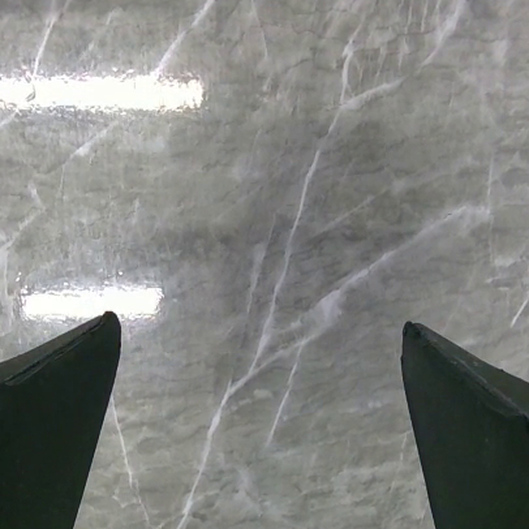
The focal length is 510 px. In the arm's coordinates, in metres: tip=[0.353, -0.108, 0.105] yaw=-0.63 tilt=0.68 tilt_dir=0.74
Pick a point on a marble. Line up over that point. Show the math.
Marble: at (279, 157)
Spot straight below the gripper: (238, 265)
Offset right in the image ≈ 0.019 m
Offset up in the image ≈ 0.051 m
Image right, in the arm's axes = (cos(yaw), sin(yaw)) = (cos(-0.63), sin(-0.63)) = (0.808, -0.589)
Image up, in the arm's axes = (-sin(yaw), cos(yaw)) = (0.589, 0.808)
Move = offset right × image right + offset up × image up = 0.019 × (0.808, -0.589) + 0.051 × (0.589, 0.808) = (0.045, 0.030) m
Goal = tip + move = (0.353, -0.108) + (0.045, 0.030) = (0.398, -0.078) m
Length of the move = √(0.045² + 0.030²) = 0.054 m
Lined up before moving (within 0.02 m)? 0.054 ≥ 0.02, so no
